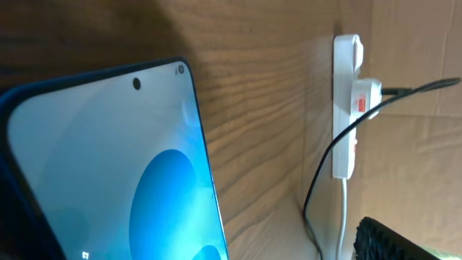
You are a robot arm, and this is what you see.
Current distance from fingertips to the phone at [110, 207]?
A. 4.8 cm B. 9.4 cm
A
